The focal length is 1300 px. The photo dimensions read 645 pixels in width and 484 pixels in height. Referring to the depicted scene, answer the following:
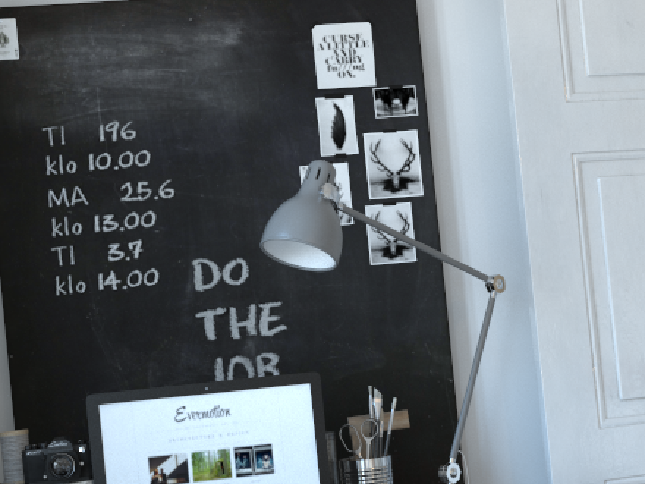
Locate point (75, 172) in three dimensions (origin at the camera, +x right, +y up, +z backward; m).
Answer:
(-0.53, 0.15, -2.86)

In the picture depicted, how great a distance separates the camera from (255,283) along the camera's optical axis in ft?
9.38

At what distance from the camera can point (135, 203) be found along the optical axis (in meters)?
2.86

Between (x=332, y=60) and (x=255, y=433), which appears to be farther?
(x=332, y=60)

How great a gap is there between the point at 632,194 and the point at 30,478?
1.40 meters

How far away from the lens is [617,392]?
2.80 meters

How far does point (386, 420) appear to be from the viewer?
271 centimetres

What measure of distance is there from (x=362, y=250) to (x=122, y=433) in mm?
701

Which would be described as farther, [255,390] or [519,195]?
[519,195]

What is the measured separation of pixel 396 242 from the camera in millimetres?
2886

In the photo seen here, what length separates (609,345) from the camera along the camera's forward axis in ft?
9.21

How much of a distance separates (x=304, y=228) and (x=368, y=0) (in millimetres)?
763

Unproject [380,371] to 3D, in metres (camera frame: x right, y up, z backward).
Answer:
(0.13, -0.29, -2.86)

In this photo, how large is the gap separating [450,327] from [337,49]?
2.20ft

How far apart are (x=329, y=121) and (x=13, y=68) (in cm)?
68

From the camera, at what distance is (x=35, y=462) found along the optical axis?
249 centimetres

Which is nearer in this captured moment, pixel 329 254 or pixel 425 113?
pixel 329 254

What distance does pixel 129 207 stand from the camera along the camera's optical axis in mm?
2861

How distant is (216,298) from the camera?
9.35ft

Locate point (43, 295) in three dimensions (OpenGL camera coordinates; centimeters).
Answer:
(-59, -12, -283)

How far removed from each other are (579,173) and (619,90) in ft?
0.71
